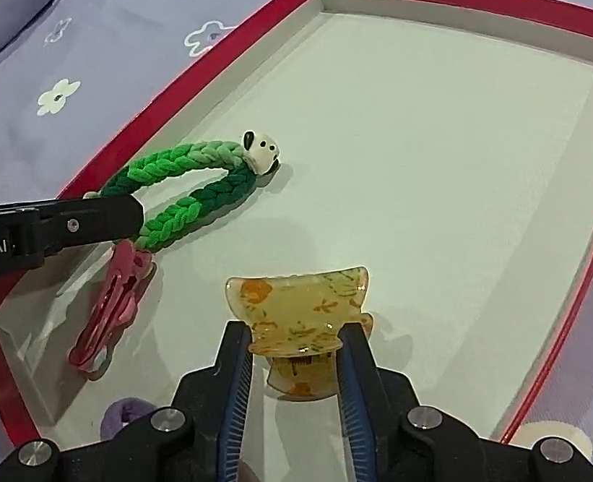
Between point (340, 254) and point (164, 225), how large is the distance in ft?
0.262

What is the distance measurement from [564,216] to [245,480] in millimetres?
139

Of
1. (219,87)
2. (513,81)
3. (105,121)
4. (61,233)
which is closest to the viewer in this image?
(61,233)

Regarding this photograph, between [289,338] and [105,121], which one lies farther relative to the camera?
[105,121]

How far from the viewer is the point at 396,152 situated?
18.0cm

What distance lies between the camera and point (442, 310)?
13.7 cm

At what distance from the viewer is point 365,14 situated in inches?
9.73

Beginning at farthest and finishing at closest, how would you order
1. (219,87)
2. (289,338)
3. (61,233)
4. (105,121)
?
(105,121) → (219,87) → (61,233) → (289,338)

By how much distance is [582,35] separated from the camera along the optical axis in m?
0.163

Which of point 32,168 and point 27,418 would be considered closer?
point 27,418

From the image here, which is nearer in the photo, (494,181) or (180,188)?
(494,181)

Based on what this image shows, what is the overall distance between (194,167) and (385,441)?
15.1cm

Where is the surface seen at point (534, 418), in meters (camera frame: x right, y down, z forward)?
(0.067, 0.051, 0.106)

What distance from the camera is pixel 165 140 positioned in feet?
0.751

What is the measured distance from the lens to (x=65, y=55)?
1.141 feet

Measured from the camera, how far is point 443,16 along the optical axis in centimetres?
21.3

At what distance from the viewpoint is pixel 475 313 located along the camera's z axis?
132 millimetres

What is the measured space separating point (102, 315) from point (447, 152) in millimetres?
157

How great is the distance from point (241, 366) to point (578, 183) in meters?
0.135

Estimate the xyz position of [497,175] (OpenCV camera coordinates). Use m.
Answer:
(0.077, -0.024, 0.157)

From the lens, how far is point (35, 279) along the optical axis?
0.663 feet

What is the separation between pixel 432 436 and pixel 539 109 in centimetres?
15.4

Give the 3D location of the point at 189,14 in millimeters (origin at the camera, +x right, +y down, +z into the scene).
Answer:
(-81, -172, 300)
